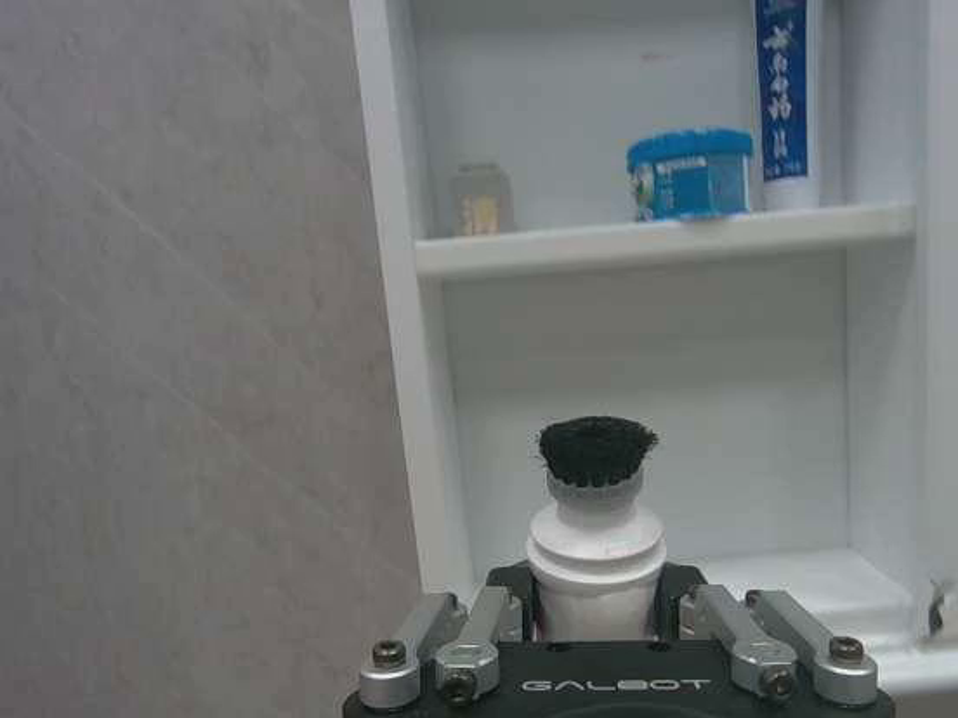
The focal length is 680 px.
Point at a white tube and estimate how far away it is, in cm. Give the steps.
Location: (795, 96)
Edges: (759, 105), (818, 105)
Size in the image = 818 − 759 = 59 px
Physical size ≈ 3.4 cm
Depth = focal length × physical size ÷ size in the image = 680 × 3.4 ÷ 59 = 39.2 cm
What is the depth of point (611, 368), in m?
0.44
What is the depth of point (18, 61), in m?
0.39
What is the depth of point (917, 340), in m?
0.36
